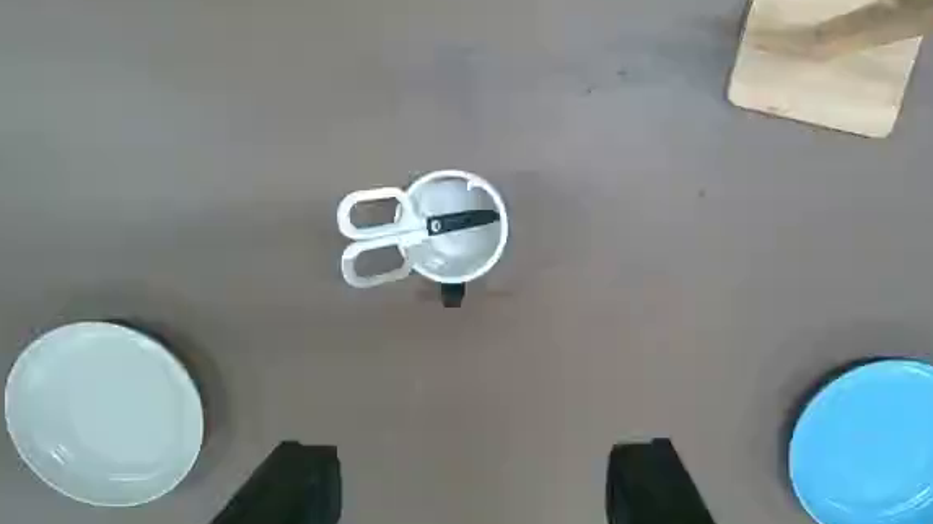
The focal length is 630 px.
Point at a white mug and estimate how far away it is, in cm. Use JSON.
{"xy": [456, 257], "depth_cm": 59.1}
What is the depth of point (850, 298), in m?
0.622
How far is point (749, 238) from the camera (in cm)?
61.2
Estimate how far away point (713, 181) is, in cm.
60.3
